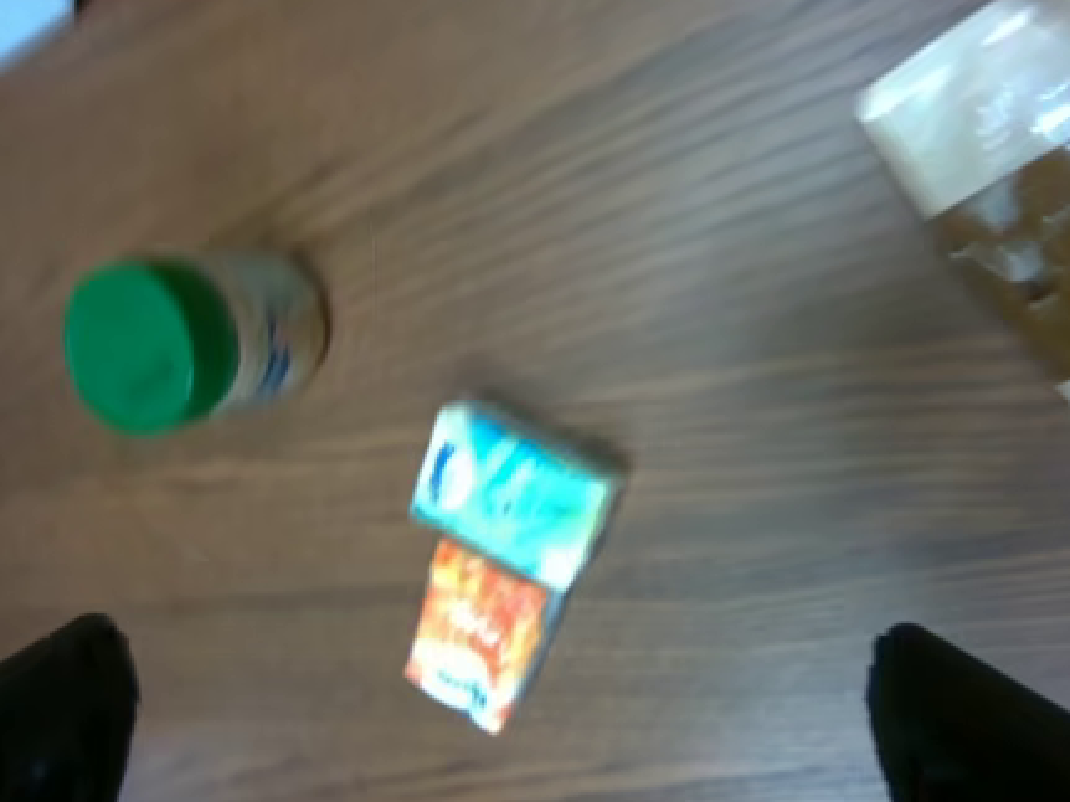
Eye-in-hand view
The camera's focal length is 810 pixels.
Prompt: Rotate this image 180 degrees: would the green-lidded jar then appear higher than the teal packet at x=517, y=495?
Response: no

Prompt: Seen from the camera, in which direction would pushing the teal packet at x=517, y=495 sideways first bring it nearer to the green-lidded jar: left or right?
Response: left

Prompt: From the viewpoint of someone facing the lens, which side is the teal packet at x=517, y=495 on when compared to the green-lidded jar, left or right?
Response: left

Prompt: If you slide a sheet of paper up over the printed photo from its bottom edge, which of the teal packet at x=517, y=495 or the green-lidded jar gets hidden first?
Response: the teal packet

